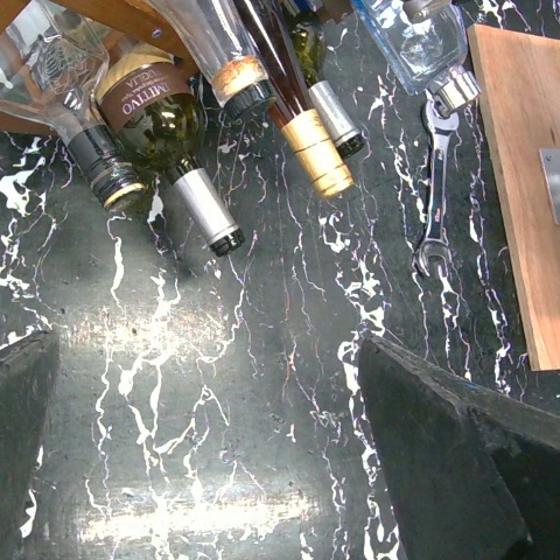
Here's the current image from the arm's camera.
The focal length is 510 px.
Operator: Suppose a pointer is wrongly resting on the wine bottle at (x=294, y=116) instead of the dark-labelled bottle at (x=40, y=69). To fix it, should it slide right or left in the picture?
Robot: left
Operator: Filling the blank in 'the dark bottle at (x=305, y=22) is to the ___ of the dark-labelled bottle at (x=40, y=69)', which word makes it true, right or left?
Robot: right
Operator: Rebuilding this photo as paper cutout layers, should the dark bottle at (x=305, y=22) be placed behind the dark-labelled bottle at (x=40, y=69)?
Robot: yes
